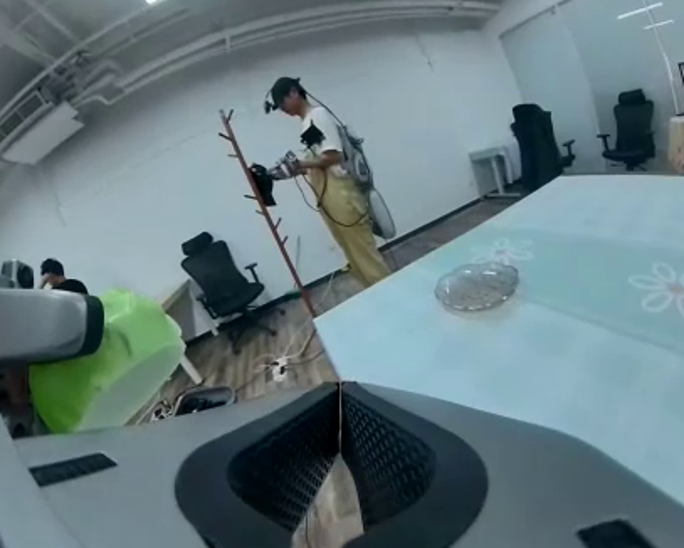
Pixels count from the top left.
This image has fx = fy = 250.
1. From where this photo was taken, how far away is the dish near <478, 284>? In m, please. A rough figure will do. Answer in JSON.
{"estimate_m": 0.5}
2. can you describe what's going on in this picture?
a person in a cap and tan overalls, wearing a pack on their back, stands by a reddish-brown coat rack in a white-walled room. in front is a table with a pale cover and a clear dish on it, and there are black office chairs around the room. someone else is partly visible on the left, near a bright green bag.
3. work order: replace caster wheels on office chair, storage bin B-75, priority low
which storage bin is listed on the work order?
the work order lists storage bin B-75.
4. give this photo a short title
person at a coat rack, seen from a robot gripper
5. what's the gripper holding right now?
nothing, it's empty
